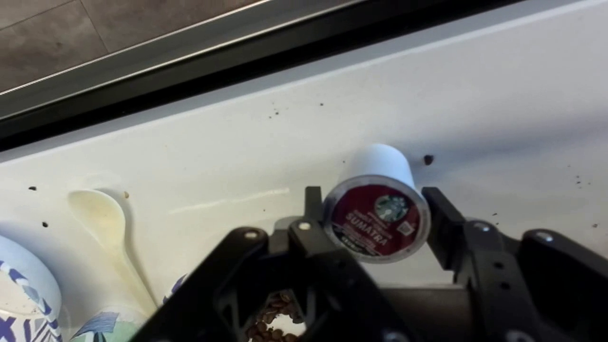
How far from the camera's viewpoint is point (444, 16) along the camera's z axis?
171 millimetres

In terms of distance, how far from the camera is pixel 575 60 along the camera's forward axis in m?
0.161

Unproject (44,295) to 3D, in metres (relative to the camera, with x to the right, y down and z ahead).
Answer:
(-0.191, 0.090, 0.254)

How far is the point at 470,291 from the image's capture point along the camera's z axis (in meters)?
0.094

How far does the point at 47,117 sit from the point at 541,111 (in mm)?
327

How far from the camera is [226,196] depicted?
22.5cm

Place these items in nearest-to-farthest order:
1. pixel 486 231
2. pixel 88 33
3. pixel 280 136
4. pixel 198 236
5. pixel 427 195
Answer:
pixel 486 231 → pixel 427 195 → pixel 280 136 → pixel 198 236 → pixel 88 33

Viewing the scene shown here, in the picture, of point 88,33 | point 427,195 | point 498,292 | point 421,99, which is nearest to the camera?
point 498,292

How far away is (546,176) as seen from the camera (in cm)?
19.0

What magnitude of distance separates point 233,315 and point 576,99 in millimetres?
183

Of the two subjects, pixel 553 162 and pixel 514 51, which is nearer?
pixel 514 51

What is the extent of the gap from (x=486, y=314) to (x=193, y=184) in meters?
0.187

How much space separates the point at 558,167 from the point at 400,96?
0.094 meters

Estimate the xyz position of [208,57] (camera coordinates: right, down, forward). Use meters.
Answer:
(-0.062, -0.073, 0.222)

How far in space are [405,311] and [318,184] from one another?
129 millimetres

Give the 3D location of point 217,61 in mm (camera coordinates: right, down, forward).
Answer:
(-57, -70, 220)

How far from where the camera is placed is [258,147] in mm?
205

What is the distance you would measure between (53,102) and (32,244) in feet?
0.365

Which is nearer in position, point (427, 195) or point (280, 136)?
point (427, 195)

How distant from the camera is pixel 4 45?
1172 millimetres

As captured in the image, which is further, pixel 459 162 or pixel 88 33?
pixel 88 33

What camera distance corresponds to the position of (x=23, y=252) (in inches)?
10.20

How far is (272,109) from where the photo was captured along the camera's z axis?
19.3cm
